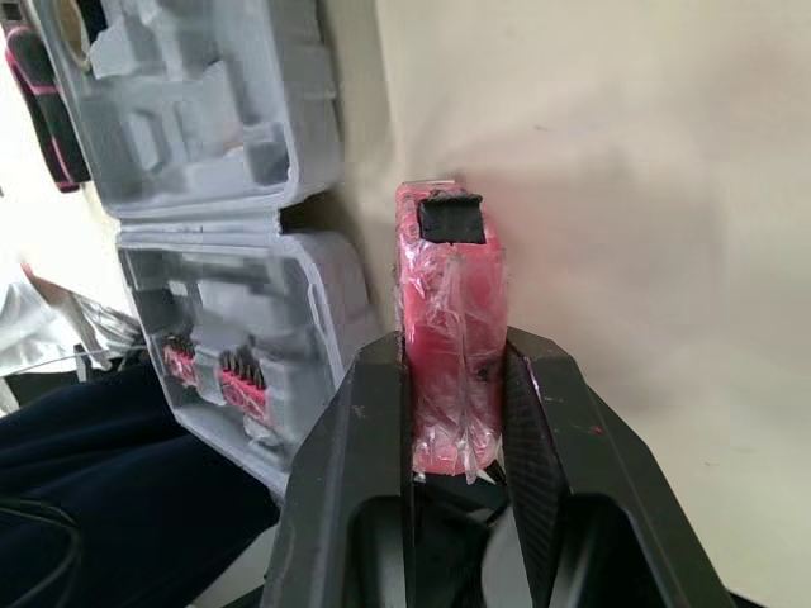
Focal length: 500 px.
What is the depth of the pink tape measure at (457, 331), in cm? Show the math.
True span ≈ 1.7 cm
Edge pixels: (405, 335), (507, 329)
Span in the image = sqrt((507 - 405)^2 + (335 - 329)^2) = 102 px
Depth = focal length * true span / span in the image = 500 * 1.7 / 102 = 8.3 cm
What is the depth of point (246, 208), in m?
0.17
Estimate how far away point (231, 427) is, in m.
0.29
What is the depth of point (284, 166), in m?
0.16
